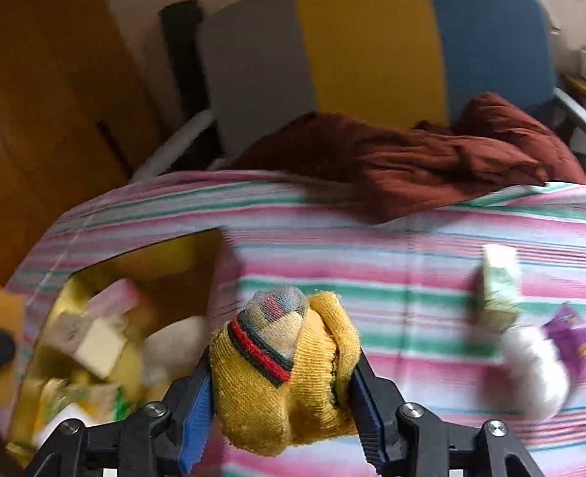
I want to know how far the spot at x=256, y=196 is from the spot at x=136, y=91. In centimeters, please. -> 122.3 centimeters.
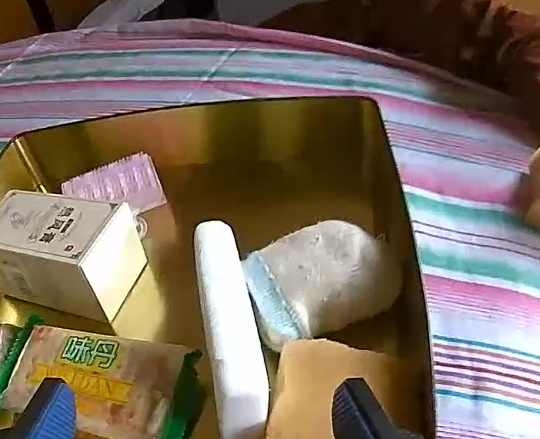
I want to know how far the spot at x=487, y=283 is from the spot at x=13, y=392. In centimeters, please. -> 27.1 centimeters.
